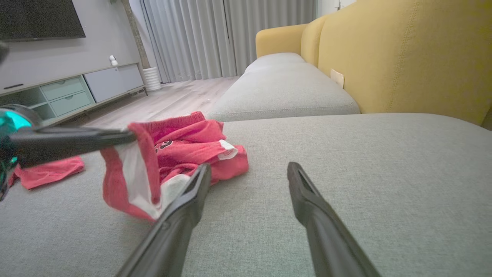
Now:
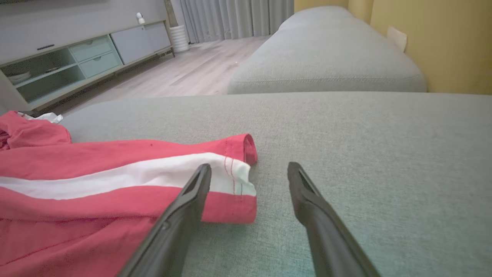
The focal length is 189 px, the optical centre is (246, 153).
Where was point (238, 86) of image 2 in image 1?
[217, 117]
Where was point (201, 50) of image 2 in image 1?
[174, 89]
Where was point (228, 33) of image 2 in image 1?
[199, 74]
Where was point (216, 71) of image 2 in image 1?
[190, 107]
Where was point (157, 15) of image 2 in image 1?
[131, 58]
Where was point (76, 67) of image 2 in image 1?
[46, 105]
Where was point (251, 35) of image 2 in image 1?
[220, 76]
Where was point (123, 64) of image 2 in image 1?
[96, 103]
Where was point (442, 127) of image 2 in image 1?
[358, 132]
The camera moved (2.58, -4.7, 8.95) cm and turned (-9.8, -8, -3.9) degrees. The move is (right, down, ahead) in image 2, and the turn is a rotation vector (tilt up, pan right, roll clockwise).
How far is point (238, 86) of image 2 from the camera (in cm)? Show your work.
Match in image 1: (217, 117)
Lens distortion: small
With the camera's turn undone = (217, 117) rotated by (9.8, 8, 3.9) degrees = (247, 82)
Parallax in x = 247 - 238 = 9 px, too small to triangulate
Estimated depth: about 58.5 cm
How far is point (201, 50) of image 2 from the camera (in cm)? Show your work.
Match in image 1: (174, 89)
Lens distortion: small
With the camera's turn undone = (174, 89) rotated by (9.8, 8, 3.9) degrees = (204, 50)
Parallax in x = 204 - 201 = 3 px, too small to triangulate
Estimated depth: about 304.7 cm
